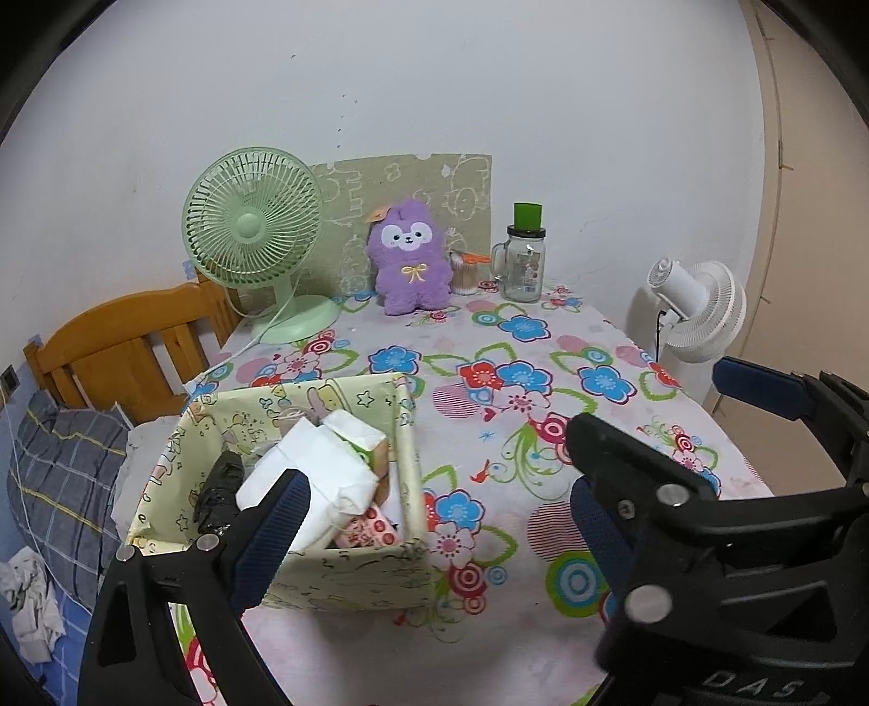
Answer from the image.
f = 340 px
Q: Looking through the back of a transparency of this image, is the purple plush on the right or left of the green fan seen at (254, 209)?
A: Left
Q: Cutting a taut straight cable from the camera to each object, which object, the green fan seen at (254, 209) or the purple plush, gets the longer cable?
A: The purple plush
Q: For the green fan seen at (254, 209) and the small white fan seen at (707, 297) to be equally far from the camera by moving only the green fan seen at (254, 209), should the green fan seen at (254, 209) go toward the camera or away from the camera?
A: Away from the camera
Q: If the green fan seen at (254, 209) and the purple plush swapped places, would the green fan seen at (254, 209) end up farther right in the picture?
A: Yes
